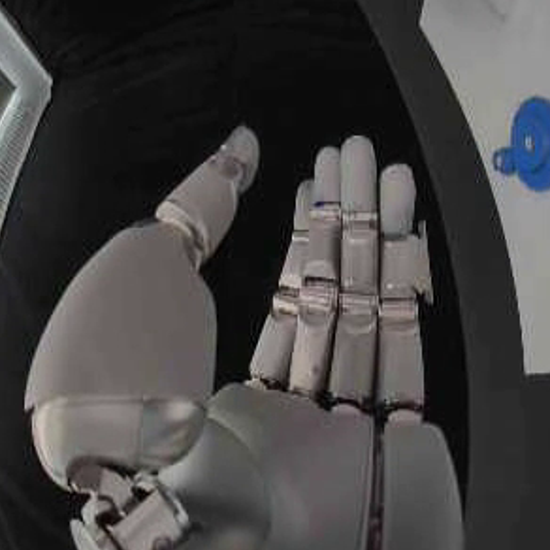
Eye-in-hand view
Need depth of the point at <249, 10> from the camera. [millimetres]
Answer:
Maybe 851 millimetres.
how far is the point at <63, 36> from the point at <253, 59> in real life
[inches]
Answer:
58.6 inches
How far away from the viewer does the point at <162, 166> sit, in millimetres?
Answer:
Estimated at 790 millimetres.
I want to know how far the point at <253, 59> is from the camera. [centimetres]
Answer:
I'd estimate 79.2 centimetres.
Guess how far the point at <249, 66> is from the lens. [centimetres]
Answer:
About 79.0 centimetres.
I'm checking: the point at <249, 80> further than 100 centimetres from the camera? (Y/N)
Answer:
N
